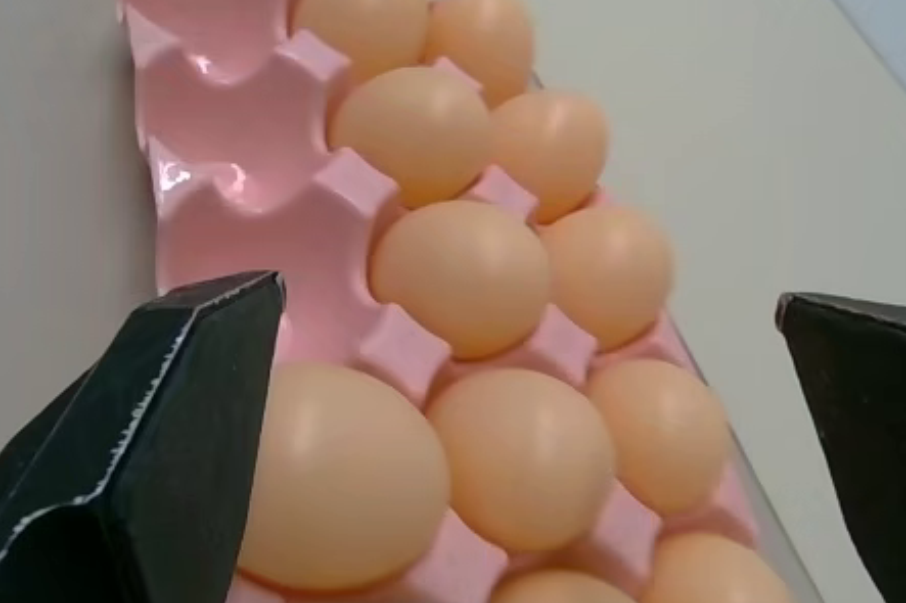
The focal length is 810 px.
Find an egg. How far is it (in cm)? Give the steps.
Location: (338, 477)
Edges: (333, 590), (371, 377)
Apparent span = sqrt((371 - 333)^2 + (590 - 377)^2) = 216 px
True span ≈ 3.7 cm
Depth = focal length * true span / apparent span = 810 * 3.7 / 216 = 13.9 cm
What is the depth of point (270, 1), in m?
0.240
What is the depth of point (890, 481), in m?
0.079
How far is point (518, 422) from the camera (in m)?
0.167
